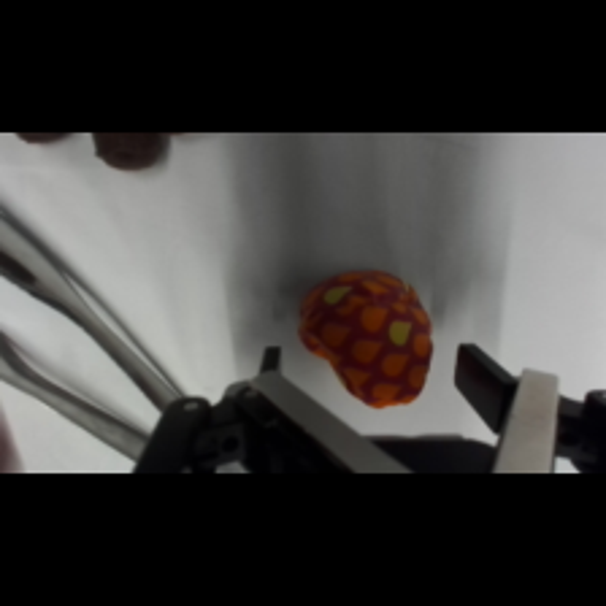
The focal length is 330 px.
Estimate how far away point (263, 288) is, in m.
0.176
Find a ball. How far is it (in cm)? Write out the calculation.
Location: (369, 339)
Opposite edges: (324, 282), (424, 382)
Size in pixels = sqrt((424 - 324)**2 + (382 - 282)**2) = 141 px
Physical size ~ 6.1 cm
Depth = focal length * physical size / size in pixels = 330 * 6.1 / 141 = 14.3 cm
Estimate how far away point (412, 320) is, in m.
0.138
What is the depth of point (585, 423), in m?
0.100
